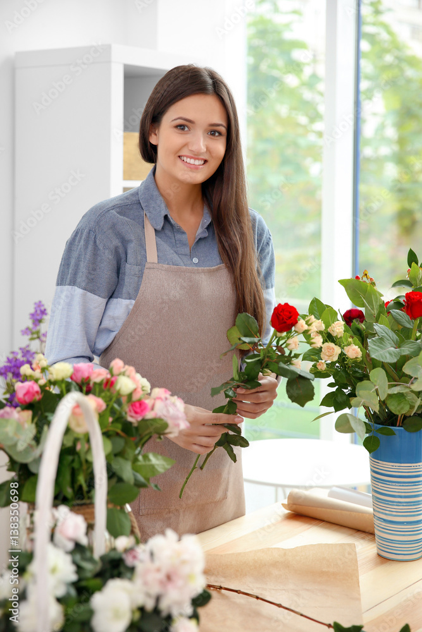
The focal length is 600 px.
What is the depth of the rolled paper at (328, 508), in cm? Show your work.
Endpoints: (288, 495), (373, 518)
True size ≈ 18.8 cm
Size in the image = sqrt((373 - 288)^2 + (518 - 495)^2) = 88 px
Depth = focal length * true size / size in the image = 600 * 18.8 / 88 = 128.2 cm
